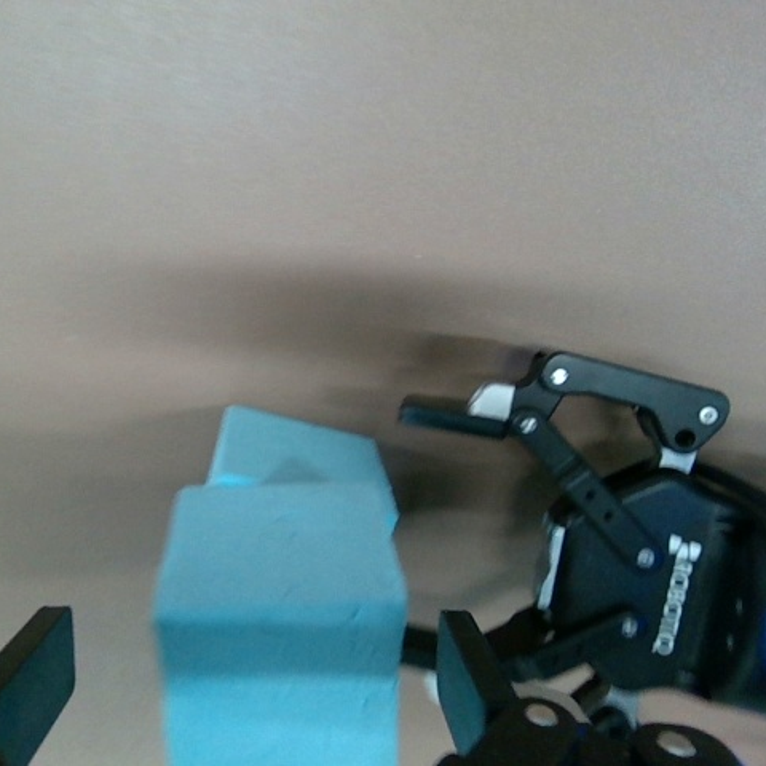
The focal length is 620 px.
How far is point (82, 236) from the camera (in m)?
0.227
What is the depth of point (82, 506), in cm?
26.8
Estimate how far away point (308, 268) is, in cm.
23.5
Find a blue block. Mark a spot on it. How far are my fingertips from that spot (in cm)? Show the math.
Where the fingertips would meet: pixel (258, 623), depth ≈ 16.4 cm
Blue block: pixel (280, 607), depth ≈ 14.6 cm
Forward = object depth − fingertip depth = 14.6 − 16.4 = -1.8 cm
Right of the fingertips ≈ 0.6 cm
Down from the fingertips ≈ -1.1 cm
Total distance = √(forward² + right² + down²) = √((-1.8)² + 0.6² + (-1.1)²) = 2.2 cm
